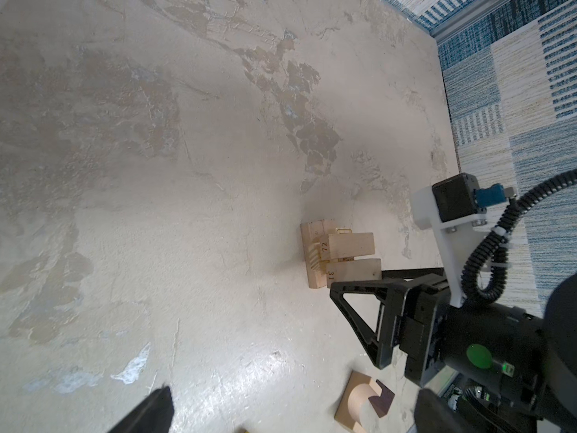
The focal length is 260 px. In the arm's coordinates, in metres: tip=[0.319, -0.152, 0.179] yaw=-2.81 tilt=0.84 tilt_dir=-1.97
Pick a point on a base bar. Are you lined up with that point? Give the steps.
Base bar: at (308, 277)
Where the gripper would land if lowered vertically: (173, 309)
Error right in the image: about 0.153 m
Error up in the image: about 0.020 m
Image right, in the arm's axes = (cos(yaw), sin(yaw)) = (cos(-2.81), sin(-2.81)) = (-0.946, -0.326)
Image up, in the arm's axes = (-sin(yaw), cos(yaw)) = (0.326, -0.946)
Move = error right * image right + error up * image up = 0.153 * (-0.946, -0.326) + 0.020 * (0.326, -0.946) = (-0.138, -0.069) m
Target = tip + move = (0.319, -0.152) + (-0.138, -0.069) = (0.181, -0.221) m
Distance to move = sqrt((-0.138)^2 + (-0.069)^2) = 0.154 m
Lined up (within 0.02 m)? 0.154 >= 0.02, so no
